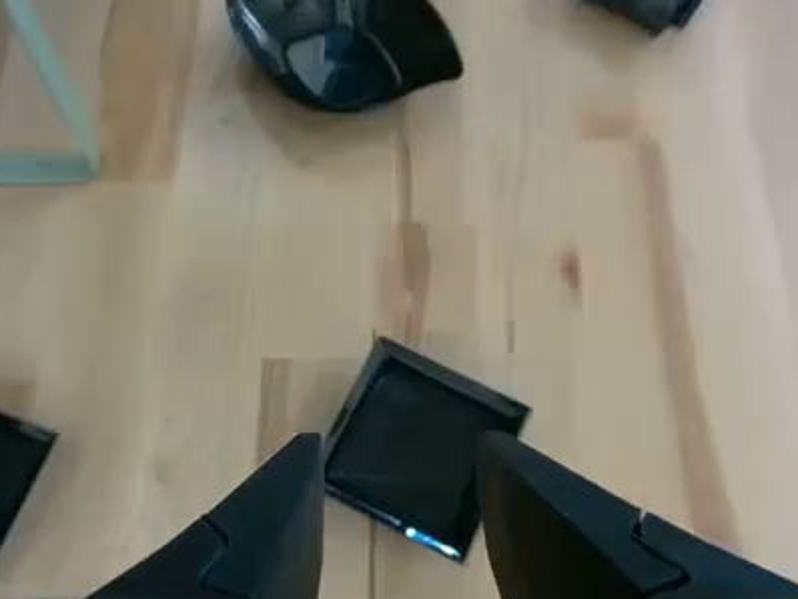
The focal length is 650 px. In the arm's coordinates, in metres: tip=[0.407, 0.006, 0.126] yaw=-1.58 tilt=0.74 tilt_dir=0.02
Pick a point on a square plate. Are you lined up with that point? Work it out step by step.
Square plate: at (406, 471)
Going straight down, the gripper lands at: (391, 545)
Gap right in the picture ≈ 0.006 m
Gap up in the picture ≈ 0.025 m
Picture right, in the arm's axes = (cos(yaw), sin(yaw)) = (cos(-1.58), sin(-1.58)) = (-0.009, -1.000)
Picture up, in the arm's axes = (-sin(yaw), cos(yaw)) = (1.000, -0.009)
Move = gap right * picture right + gap up * picture up = 0.006 * (-0.009, -1.000) + 0.025 * (1.000, -0.009) = (0.025, -0.006) m
Goal = tip + move = (0.407, 0.006) + (0.025, -0.006) = (0.432, 0.000) m
Length of the move = sqrt(0.025^2 + (-0.006)^2) = 0.026 m
Lined up (within 0.02 m)? 0.026 >= 0.02, so no
